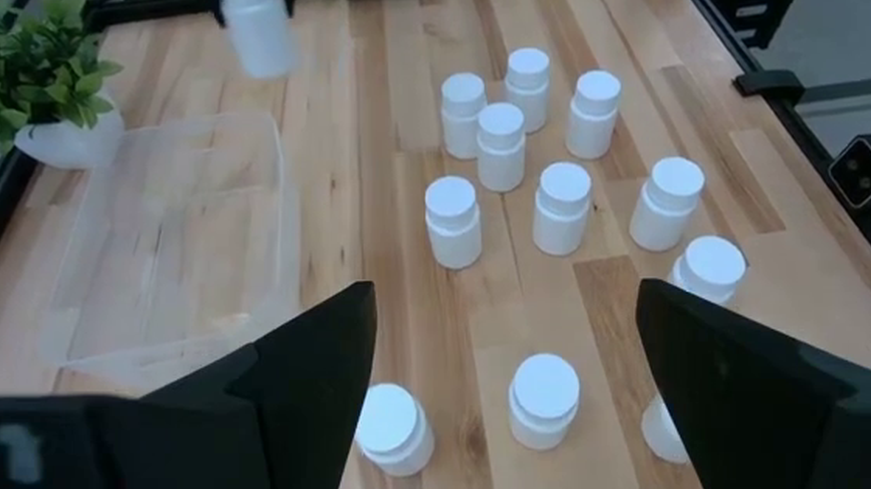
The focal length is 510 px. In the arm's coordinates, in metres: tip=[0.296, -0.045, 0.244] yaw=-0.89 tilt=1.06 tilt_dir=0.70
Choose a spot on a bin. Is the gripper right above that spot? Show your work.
Bin: pixel (168, 242)
Spot straight below the gripper: below the picture
Gap right in the picture: about -0.279 m
Gap up in the picture: about 0.207 m
Picture right, in the arm's axes = (cos(yaw), sin(yaw)) = (cos(-0.89), sin(-0.89)) = (0.629, -0.777)
Picture up, in the arm's axes = (-sin(yaw), cos(yaw)) = (0.777, 0.629)
Move = gap right * picture right + gap up * picture up = -0.279 * (0.629, -0.777) + 0.207 * (0.777, 0.629) = (-0.015, 0.347) m
Goal = tip + move = (0.296, -0.045) + (-0.015, 0.347) = (0.281, 0.302) m
Length of the move = sqrt((-0.015)^2 + 0.347^2) = 0.347 m
Lined up (within 0.02 m)? 0.347 >= 0.02, so no
